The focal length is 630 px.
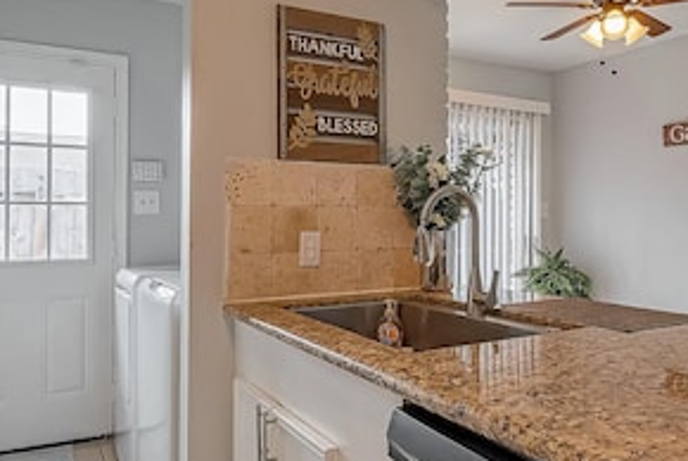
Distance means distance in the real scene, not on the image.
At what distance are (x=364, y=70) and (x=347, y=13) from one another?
21 cm

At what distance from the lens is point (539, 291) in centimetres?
512

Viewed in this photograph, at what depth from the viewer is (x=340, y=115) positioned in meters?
2.12

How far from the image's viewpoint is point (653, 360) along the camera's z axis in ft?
3.82

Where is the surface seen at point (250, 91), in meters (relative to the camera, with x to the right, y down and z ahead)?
(-0.29, -0.45, 1.99)

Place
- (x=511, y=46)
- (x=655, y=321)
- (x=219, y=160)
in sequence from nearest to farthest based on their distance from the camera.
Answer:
(x=655, y=321) → (x=219, y=160) → (x=511, y=46)

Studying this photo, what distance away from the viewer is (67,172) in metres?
3.43

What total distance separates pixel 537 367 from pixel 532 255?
4.31m

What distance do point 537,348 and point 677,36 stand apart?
377 cm

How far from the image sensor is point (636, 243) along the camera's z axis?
453cm

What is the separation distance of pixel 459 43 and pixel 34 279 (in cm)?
310

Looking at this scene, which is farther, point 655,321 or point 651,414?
point 655,321

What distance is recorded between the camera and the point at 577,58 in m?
4.73

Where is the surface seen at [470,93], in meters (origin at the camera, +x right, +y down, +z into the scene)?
(1.03, -1.11, 4.85)

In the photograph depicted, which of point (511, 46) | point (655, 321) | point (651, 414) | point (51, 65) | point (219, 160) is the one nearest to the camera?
point (651, 414)

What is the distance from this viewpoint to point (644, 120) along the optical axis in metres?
4.41

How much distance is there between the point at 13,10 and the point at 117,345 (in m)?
1.79

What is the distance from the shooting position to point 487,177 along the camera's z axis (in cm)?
507

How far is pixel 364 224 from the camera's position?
2194 mm

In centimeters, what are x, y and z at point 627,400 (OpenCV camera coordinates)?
(42, 24, 92)

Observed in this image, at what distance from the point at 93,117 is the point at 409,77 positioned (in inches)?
78.5

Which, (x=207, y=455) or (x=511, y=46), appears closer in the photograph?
(x=207, y=455)

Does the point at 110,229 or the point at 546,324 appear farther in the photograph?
the point at 110,229
